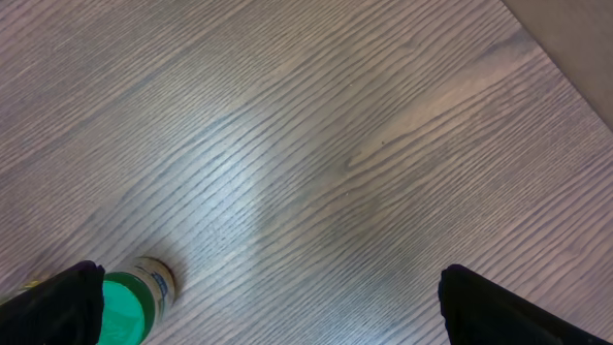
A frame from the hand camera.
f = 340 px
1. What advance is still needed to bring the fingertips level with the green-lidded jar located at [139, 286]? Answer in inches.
5.2 in
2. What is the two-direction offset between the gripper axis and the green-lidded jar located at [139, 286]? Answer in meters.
0.116 m to the left, 0.139 m down
